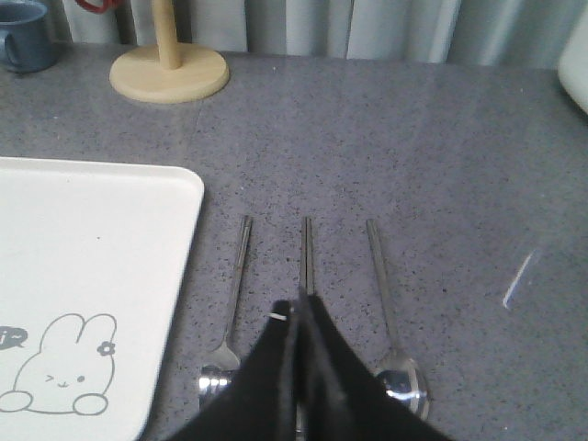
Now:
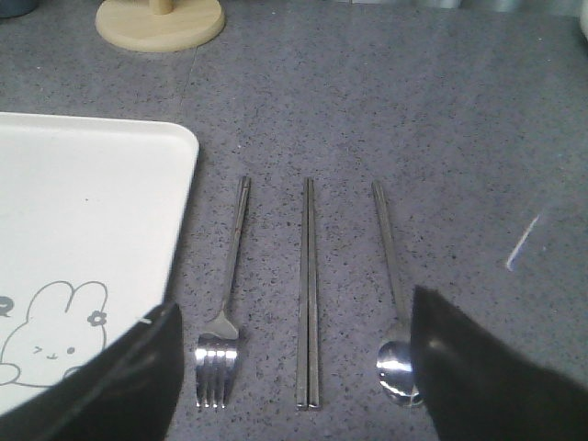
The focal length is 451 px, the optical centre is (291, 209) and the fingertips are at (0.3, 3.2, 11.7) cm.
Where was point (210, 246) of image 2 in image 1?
[214, 281]
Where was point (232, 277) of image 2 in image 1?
[235, 310]
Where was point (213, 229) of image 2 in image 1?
[217, 264]
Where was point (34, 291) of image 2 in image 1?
[47, 323]
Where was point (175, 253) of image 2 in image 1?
[180, 287]
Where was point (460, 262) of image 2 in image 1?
[451, 295]
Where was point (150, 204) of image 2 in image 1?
[157, 242]
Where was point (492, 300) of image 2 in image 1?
[482, 331]
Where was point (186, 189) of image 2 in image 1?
[191, 228]
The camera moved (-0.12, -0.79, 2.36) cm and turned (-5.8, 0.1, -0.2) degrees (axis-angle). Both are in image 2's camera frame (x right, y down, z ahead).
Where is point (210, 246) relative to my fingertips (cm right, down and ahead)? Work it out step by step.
Same point in image 1: (214, 281)
Lens distortion: small, but the point shifts too little to triangulate reliably
Depth ≈ 33.4 cm
Right of the camera = (x − centre x) × depth / focal length = (210 − 291) × 33.4 / 451 = -6.0 cm
Down from the camera = (y − centre y) × depth / focal length = (246 − 209) × 33.4 / 451 = 2.7 cm
From the fingertips = (right, down, depth) − fingertips = (-6.0, 2.7, 33.4) − (0.3, 3.2, 11.7) = (-6.3, -0.5, 21.7) cm
Would closing now pinch that exact spot? no
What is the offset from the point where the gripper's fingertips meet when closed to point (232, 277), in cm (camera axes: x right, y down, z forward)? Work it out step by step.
Same point in image 1: (235, 310)
Lens distortion: small, but the point shifts too little to triangulate reliably
Depth ≈ 31.6 cm
Right of the camera = (x − centre x) × depth / focal length = (232 − 291) × 31.6 / 451 = -4.1 cm
Down from the camera = (y − centre y) × depth / focal length = (277 − 209) × 31.6 / 451 = 4.8 cm
From the fingertips = (right, down, depth) − fingertips = (-4.1, 4.8, 31.6) − (0.3, 3.2, 11.7) = (-4.4, 1.6, 19.9) cm
Would closing now pinch that exact spot? no
